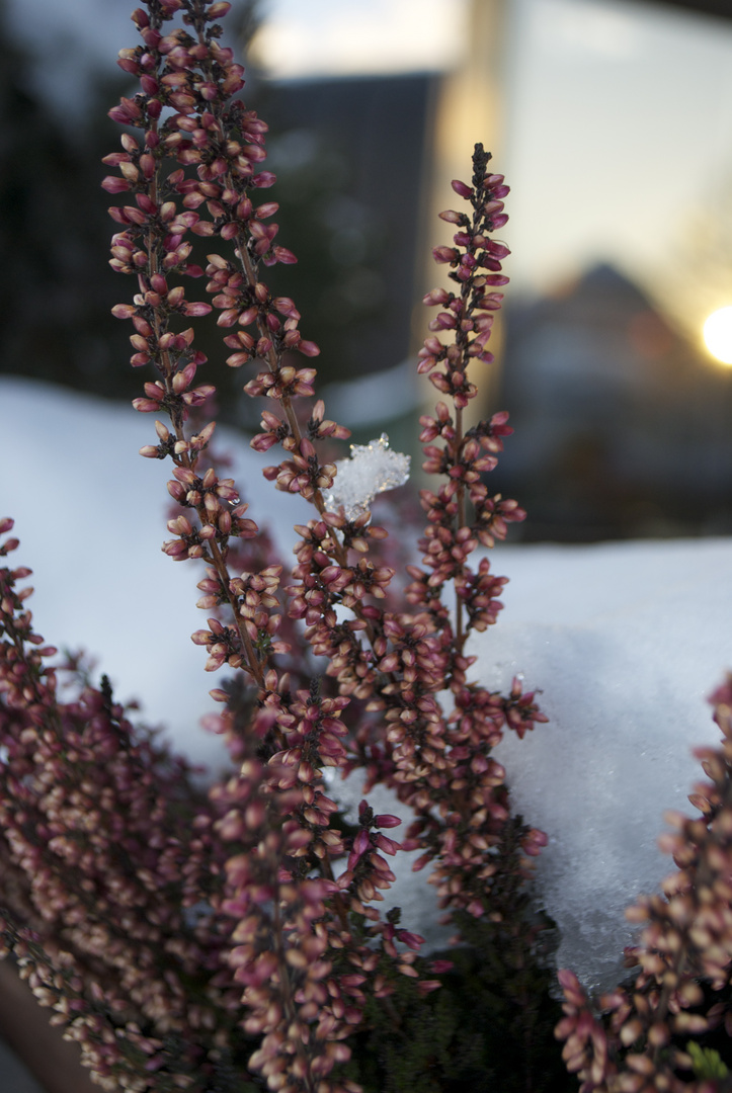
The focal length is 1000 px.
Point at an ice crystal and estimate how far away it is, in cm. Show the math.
Position in the image: (367, 476)
Opposite edges: (329, 508), (400, 451)
Span in pixels = √((400 - 329)² + (508 - 451)²) = 91 px
Real span ≈ 1.2 cm
Distance from the camera = focal length · real span / span in pixels = 1000 · 1.2 / 91 = 13.2 cm
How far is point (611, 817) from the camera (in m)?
0.139
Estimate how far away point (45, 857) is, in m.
0.148
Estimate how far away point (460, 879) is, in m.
0.133
